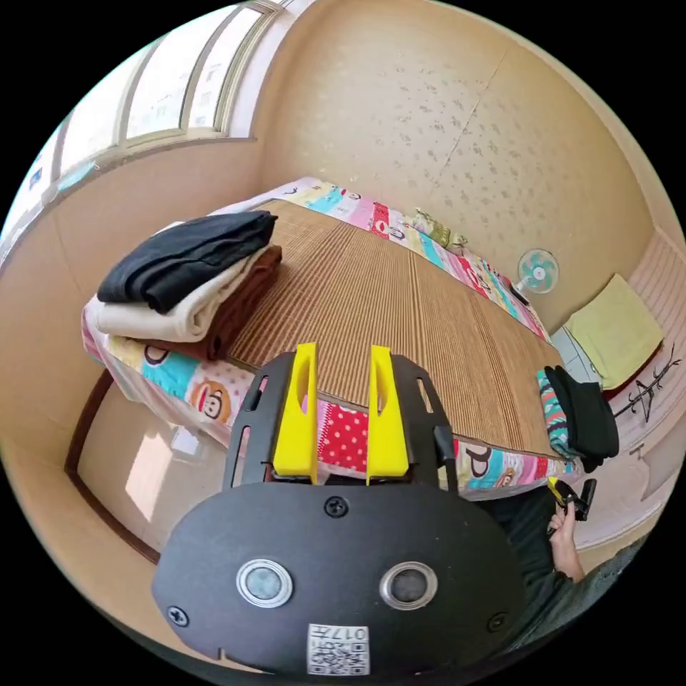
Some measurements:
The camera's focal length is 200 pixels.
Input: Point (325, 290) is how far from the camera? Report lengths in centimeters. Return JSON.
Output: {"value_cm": 45.0}
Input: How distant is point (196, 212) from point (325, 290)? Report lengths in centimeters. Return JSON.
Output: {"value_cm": 115.2}
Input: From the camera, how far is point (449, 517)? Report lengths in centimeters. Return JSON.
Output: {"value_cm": 4.0}
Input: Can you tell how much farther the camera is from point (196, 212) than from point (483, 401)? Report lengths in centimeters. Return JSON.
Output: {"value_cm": 42.2}
